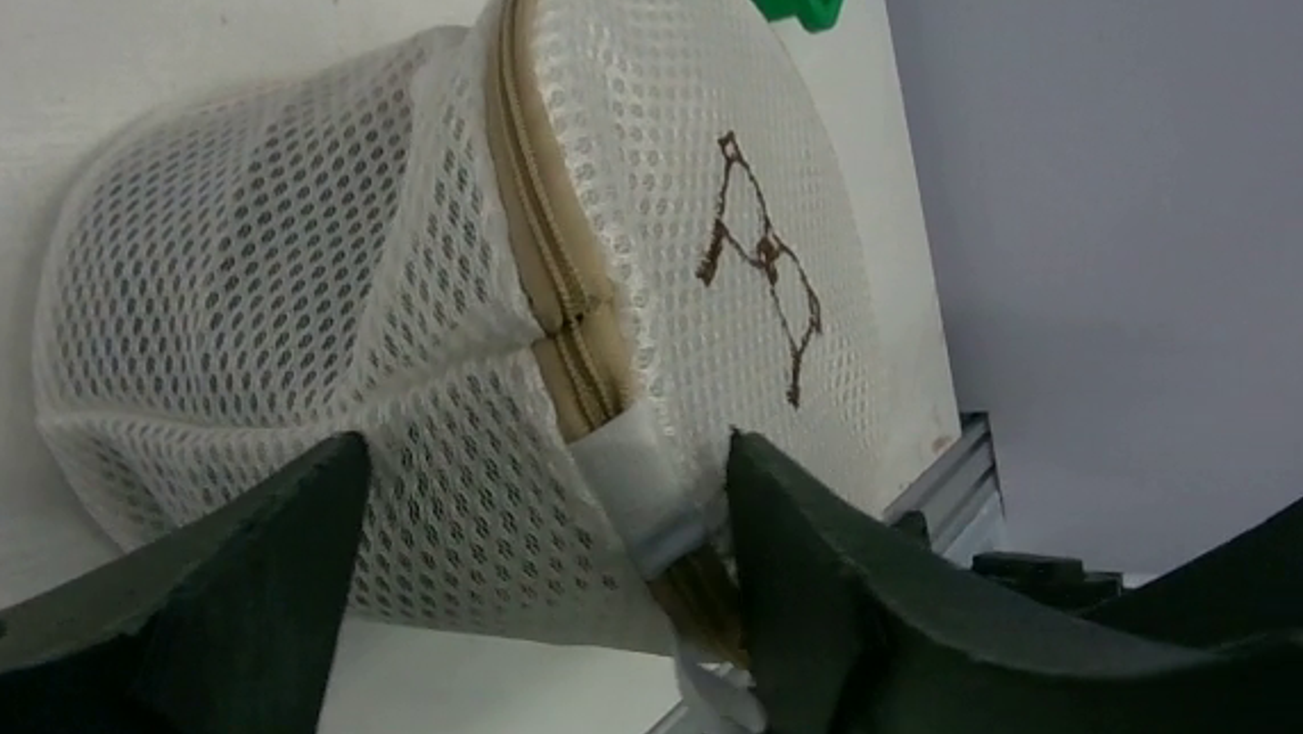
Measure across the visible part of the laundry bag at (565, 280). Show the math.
Actual size ~ 20.5 cm
Edges: (55, 235), (872, 308)
Size in the image = sqrt((872 - 55)**2 + (308 - 235)**2) = 820 px
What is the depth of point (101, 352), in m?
0.187
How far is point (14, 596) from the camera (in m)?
0.207
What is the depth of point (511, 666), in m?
0.325
